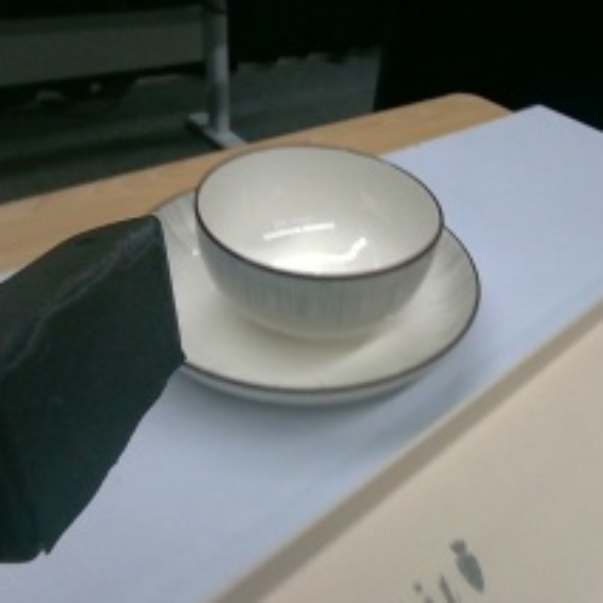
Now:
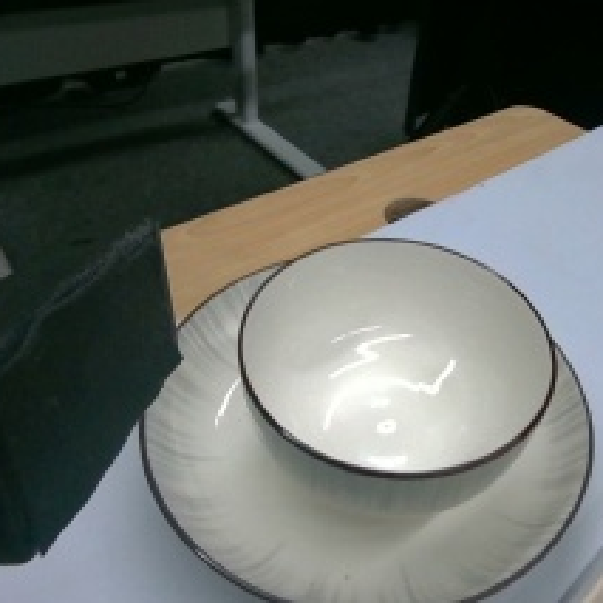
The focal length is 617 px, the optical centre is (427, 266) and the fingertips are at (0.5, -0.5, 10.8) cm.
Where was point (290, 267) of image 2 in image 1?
[234, 160]
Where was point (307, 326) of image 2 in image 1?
[249, 211]
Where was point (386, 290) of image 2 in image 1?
[315, 186]
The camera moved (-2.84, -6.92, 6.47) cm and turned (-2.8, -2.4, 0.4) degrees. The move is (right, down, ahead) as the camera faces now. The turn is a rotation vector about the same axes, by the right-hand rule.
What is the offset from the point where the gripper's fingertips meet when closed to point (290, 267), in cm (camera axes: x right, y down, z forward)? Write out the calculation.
In image 1: (234, 160)
Lens distortion: small
Without the rotation = (234, 160) rotated by (2.8, 2.4, -0.4) degrees = (260, 131)
Parallax in y = 131 - 267 = -136 px
Pixels from centre = 131 - 266 = -135 px
Depth = (focal length * move down - pixels from centre * move ahead) / parallax = (617 * (-6.92) - (-135) * 6.47) / (-136) = (-4269.64 - (-873.45)) / (-136) = -3396.19 / (-136) = 25.0 cm
Right of the camera = (x - centre x) * depth / focal length = (290 - 427) * 25.0 / 617 = -5.6 cm
Down from the camera = (y - centre y) * depth / focal length = (267 - 266) * 25.0 / 617 = 0.0 cm
From the fingertips = (right, down, depth) - fingertips = (-5.6, 0.0, 25.0) - (0.5, -0.5, 10.8) = (-6.1, 0.5, 14.2) cm
Is that point where the fingertips would close? no
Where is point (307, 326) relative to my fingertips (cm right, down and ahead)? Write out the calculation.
In image 1: (249, 211)
Lens distortion: small
Without the rotation = (249, 211) rotated by (2.8, 2.4, -0.4) degrees = (275, 182)
Parallax in y = 182 - 326 = -144 px
Pixels from centre = 182 - 266 = -84 px
Depth = (focal length * move down - pixels from centre * move ahead) / parallax = (617 * (-6.92) - (-84) * 6.47) / (-144) = (-4269.64 - (-543.48)) / (-144) = -3726.16 / (-144) = 25.9 cm
Right of the camera = (x - centre x) * depth / focal length = (307 - 427) * 25.9 / 617 = -5.0 cm
Down from the camera = (y - centre y) * depth / focal length = (326 - 266) * 25.9 / 617 = 2.5 cm
From the fingertips = (right, down, depth) - fingertips = (-5.0, 2.5, 25.9) - (0.5, -0.5, 10.8) = (-5.5, 3.0, 15.1) cm
Is that point where the fingertips would close? no
